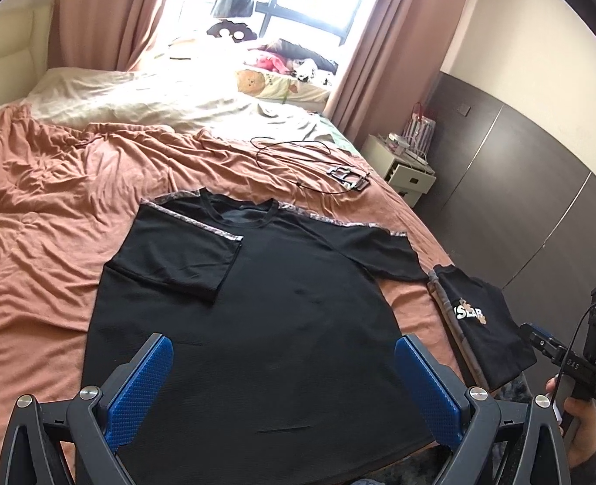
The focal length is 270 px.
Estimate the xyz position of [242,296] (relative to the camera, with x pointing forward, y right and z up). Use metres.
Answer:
(0.461, -0.098, -0.095)

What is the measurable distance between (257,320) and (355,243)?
1.176 feet

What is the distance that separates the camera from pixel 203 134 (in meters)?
0.810

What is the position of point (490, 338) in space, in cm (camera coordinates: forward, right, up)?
(48.8, 46.4, -21.7)

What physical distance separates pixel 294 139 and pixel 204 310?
865mm

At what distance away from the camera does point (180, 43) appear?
1118 mm

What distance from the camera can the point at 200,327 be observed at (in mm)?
388

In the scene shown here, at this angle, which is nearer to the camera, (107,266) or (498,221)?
(107,266)

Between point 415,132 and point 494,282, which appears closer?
point 494,282

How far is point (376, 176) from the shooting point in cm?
112.1

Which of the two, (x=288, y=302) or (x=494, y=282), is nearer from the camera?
(x=288, y=302)

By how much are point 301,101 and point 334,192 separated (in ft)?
3.545

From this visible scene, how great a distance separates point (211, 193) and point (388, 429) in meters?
0.632

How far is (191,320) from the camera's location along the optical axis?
1.284 ft

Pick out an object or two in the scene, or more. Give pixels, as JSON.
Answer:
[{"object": "bed", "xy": [40, 199]}]

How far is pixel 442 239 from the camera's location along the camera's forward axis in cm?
167.4

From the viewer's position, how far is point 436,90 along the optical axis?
161.9 cm

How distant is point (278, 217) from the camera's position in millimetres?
672
